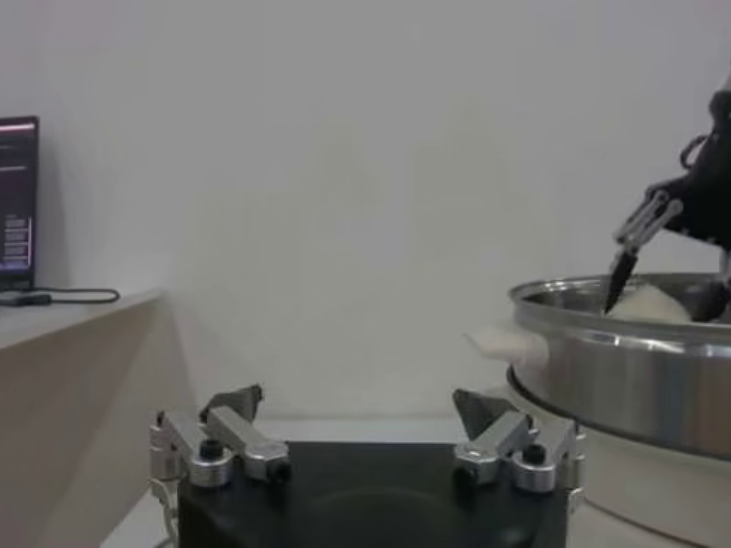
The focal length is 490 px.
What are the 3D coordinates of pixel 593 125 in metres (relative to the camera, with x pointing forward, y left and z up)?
(0.672, -0.305, 0.199)

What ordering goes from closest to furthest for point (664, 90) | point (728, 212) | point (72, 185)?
point (728, 212), point (664, 90), point (72, 185)

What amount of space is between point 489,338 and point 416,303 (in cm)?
32.6

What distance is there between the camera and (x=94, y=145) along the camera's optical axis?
70.9cm

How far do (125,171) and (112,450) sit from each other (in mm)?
436

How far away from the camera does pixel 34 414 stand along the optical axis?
2.465 feet

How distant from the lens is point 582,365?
0.323 metres

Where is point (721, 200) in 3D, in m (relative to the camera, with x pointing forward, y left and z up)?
(0.390, -0.274, 0.057)

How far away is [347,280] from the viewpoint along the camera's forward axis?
0.705m

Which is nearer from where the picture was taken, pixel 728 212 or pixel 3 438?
pixel 728 212

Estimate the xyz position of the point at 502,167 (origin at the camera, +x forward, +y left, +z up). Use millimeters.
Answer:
(682, -187, 146)

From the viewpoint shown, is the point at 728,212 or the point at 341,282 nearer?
the point at 728,212

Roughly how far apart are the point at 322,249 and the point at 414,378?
0.229 m

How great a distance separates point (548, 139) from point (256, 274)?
1.471 feet

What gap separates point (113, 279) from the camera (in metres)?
0.723

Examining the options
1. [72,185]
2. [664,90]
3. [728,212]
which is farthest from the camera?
[72,185]

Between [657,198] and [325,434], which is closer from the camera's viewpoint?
[657,198]

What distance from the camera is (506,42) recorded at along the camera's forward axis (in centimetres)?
67.0

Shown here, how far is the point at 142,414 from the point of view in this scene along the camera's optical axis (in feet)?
2.445

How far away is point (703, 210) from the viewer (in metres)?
0.397

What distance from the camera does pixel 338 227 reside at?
2.294 feet

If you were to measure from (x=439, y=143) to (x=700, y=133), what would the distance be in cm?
34.1

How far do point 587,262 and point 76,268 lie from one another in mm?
748
